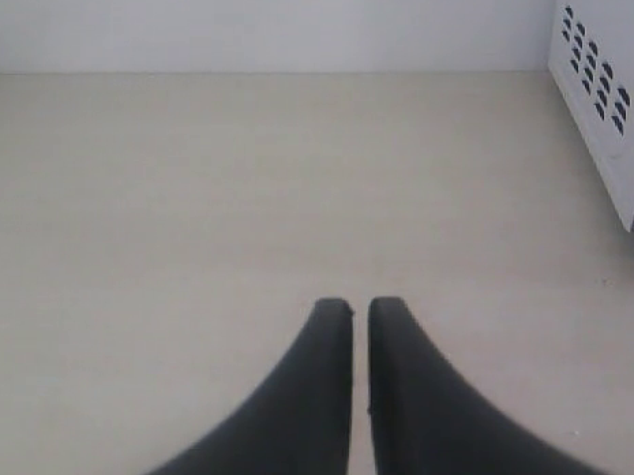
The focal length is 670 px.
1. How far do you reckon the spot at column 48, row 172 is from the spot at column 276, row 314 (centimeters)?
Approximately 24.0 centimetres
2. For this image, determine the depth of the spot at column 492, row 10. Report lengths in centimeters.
Approximately 59.1 centimetres
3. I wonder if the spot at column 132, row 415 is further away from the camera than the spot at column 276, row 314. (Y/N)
N
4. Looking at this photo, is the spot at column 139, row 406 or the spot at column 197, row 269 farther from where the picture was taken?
The spot at column 197, row 269
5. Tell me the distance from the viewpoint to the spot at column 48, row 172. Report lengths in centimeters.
Approximately 51.9 centimetres
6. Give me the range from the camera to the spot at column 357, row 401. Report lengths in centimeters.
Approximately 33.1 centimetres
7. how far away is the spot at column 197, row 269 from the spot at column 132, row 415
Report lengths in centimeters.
Approximately 10.8 centimetres
